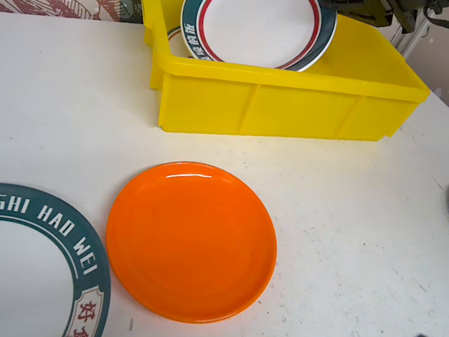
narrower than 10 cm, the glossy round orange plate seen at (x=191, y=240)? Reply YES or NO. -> NO
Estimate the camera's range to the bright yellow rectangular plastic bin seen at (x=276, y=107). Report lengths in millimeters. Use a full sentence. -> Looking through the camera, the bright yellow rectangular plastic bin seen at (x=276, y=107) is about 399 mm away.
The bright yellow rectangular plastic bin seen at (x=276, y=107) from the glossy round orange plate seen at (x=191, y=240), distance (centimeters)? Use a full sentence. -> The 3D distance between the bright yellow rectangular plastic bin seen at (x=276, y=107) and the glossy round orange plate seen at (x=191, y=240) comes to 18.4 cm.
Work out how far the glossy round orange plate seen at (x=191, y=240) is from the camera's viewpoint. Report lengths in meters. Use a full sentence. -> In this image, the depth of the glossy round orange plate seen at (x=191, y=240) is roughly 0.302 m.
